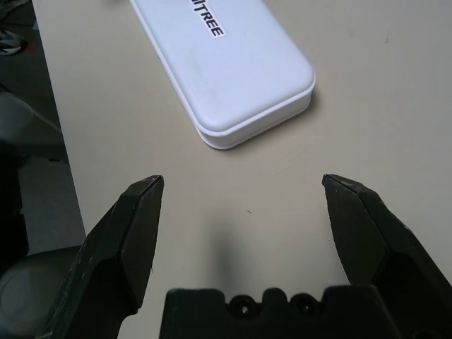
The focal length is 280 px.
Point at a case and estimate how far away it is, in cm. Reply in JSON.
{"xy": [233, 63], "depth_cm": 18.2}
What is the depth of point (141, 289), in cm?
9.1
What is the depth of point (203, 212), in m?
0.182
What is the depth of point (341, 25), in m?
0.215
